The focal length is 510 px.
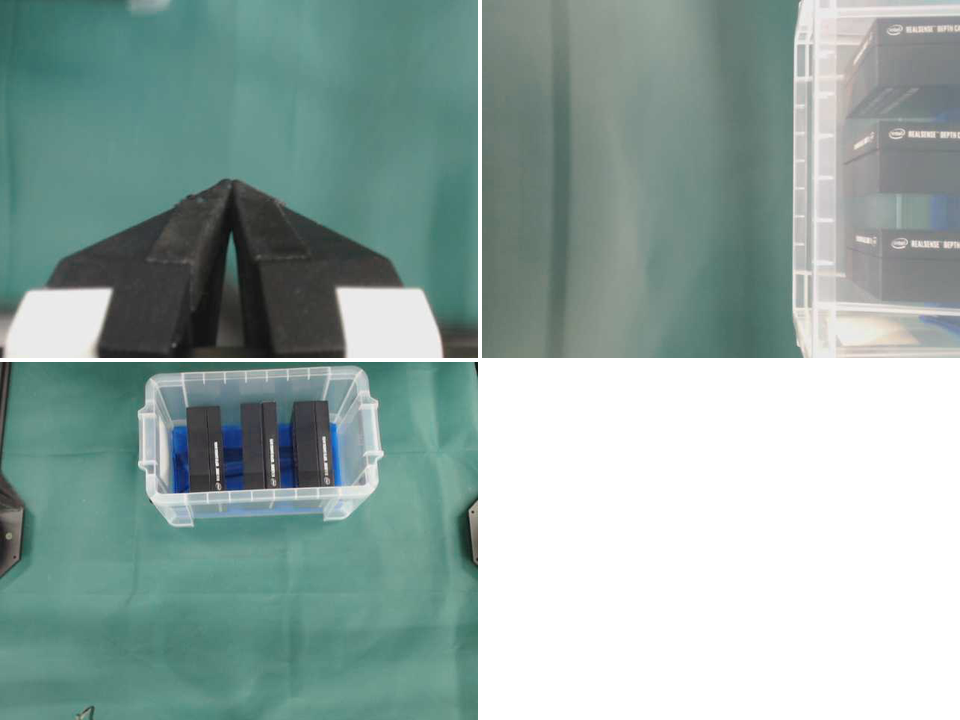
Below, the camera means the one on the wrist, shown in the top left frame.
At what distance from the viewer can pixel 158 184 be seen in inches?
17.38

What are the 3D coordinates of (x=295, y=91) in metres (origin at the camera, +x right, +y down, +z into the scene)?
(0.049, -0.076, 0.444)

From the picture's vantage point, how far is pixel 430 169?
0.468 meters

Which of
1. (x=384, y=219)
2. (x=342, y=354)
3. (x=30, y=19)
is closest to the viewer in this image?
(x=342, y=354)

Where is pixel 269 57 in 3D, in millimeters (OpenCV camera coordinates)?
(26, -106, 437)

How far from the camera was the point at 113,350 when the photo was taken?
7.3cm

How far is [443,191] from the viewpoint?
47.2 centimetres

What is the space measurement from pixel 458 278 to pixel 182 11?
0.356 metres

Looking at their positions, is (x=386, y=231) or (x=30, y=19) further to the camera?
(x=386, y=231)

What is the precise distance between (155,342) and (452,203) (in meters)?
0.451

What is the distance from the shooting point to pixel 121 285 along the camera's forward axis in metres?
0.089

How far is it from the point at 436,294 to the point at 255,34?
29.8cm

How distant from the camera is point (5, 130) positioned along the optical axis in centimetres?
42.2

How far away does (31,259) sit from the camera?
44.0 centimetres

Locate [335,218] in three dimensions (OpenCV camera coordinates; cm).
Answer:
(8.7, 3.7, 46.5)

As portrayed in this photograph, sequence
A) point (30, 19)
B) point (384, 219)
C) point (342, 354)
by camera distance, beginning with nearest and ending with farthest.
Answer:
point (342, 354) → point (30, 19) → point (384, 219)

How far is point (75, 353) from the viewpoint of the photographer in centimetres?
7.0

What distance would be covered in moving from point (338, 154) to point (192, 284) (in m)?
0.372

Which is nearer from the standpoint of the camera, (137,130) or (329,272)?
(329,272)

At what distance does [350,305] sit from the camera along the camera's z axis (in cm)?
8.0

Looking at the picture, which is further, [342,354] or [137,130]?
[137,130]

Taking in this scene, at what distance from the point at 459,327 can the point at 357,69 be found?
27.0 cm

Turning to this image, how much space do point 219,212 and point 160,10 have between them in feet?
1.095
